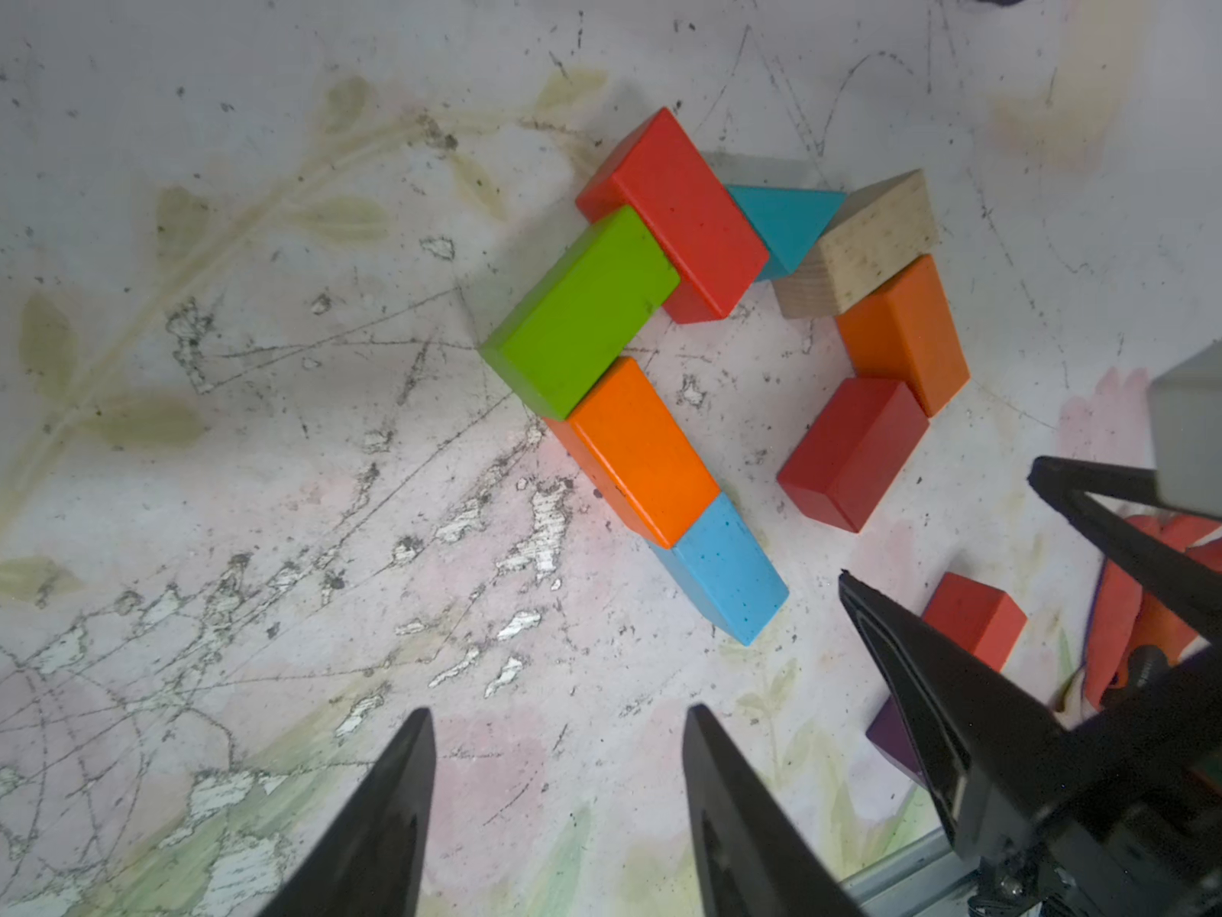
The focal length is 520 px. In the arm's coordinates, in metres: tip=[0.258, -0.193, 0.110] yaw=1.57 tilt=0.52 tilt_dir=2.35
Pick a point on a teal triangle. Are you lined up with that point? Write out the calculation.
Teal triangle: pixel (787, 223)
Where the gripper would land: (458, 569)
Offset right in the picture: about 0.111 m
Offset up in the picture: about 0.114 m
Picture right, in the arm's axes = (cos(yaw), sin(yaw)) = (cos(1.57), sin(1.57)) = (0.001, 1.000)
Picture up, in the arm's axes = (-sin(yaw), cos(yaw)) = (-1.000, 0.001)
Move = offset right * picture right + offset up * picture up = 0.111 * (0.001, 1.000) + 0.114 * (-1.000, 0.001) = (-0.114, 0.111) m
Goal = tip + move = (0.258, -0.193) + (-0.114, 0.111) = (0.144, -0.082) m
Distance to move = sqrt((-0.114)^2 + 0.111^2) = 0.159 m
Lined up (within 0.02 m)? 0.159 >= 0.02, so no
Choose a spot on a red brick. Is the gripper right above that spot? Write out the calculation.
Red brick: pixel (679, 209)
Where the gripper would land: (458, 569)
Offset right in the picture: about 0.067 m
Offset up in the picture: about 0.114 m
Picture right, in the arm's axes = (cos(yaw), sin(yaw)) = (cos(1.57), sin(1.57)) = (0.001, 1.000)
Picture up, in the arm's axes = (-sin(yaw), cos(yaw)) = (-1.000, 0.001)
Move = offset right * picture right + offset up * picture up = 0.067 * (0.001, 1.000) + 0.114 * (-1.000, 0.001) = (-0.114, 0.067) m
Goal = tip + move = (0.258, -0.193) + (-0.114, 0.067) = (0.144, -0.126) m
Distance to move = sqrt((-0.114)^2 + 0.067^2) = 0.132 m
Lined up (within 0.02 m)? 0.132 >= 0.02, so no
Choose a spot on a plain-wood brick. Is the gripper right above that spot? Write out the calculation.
Plain-wood brick: pixel (860, 241)
Where the gripper would land: (458, 569)
Offset right in the picture: about 0.148 m
Offset up in the picture: about 0.112 m
Picture right, in the arm's axes = (cos(yaw), sin(yaw)) = (cos(1.57), sin(1.57)) = (0.001, 1.000)
Picture up, in the arm's axes = (-sin(yaw), cos(yaw)) = (-1.000, 0.001)
Move = offset right * picture right + offset up * picture up = 0.148 * (0.001, 1.000) + 0.112 * (-1.000, 0.001) = (-0.112, 0.148) m
Goal = tip + move = (0.258, -0.193) + (-0.112, 0.148) = (0.146, -0.045) m
Distance to move = sqrt((-0.112)^2 + 0.148^2) = 0.186 m
Lined up (within 0.02 m)? 0.186 >= 0.02, so no
